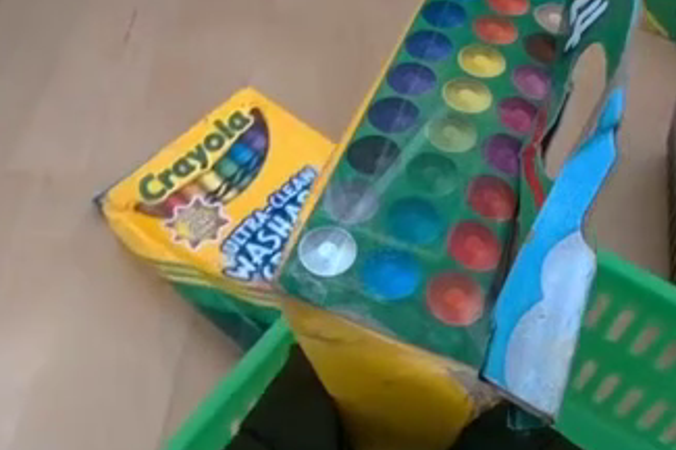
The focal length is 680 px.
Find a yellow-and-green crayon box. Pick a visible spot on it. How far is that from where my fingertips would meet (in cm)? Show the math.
Where the fingertips would meet: pixel (366, 379), depth ≈ 11.0 cm
Yellow-and-green crayon box: pixel (202, 209), depth ≈ 24.7 cm
Ahead = object depth - fingertip depth = 24.7 - 11.0 = 13.7 cm
Right of the fingertips ≈ -4.7 cm
Down from the fingertips ≈ -3.8 cm
Straight-line distance = √(ahead² + right² + down²) = √(13.7² + (-4.7)² + (-3.8)²) = 15.0 cm
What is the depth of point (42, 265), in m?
0.263
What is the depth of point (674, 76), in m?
0.294
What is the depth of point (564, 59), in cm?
9.6
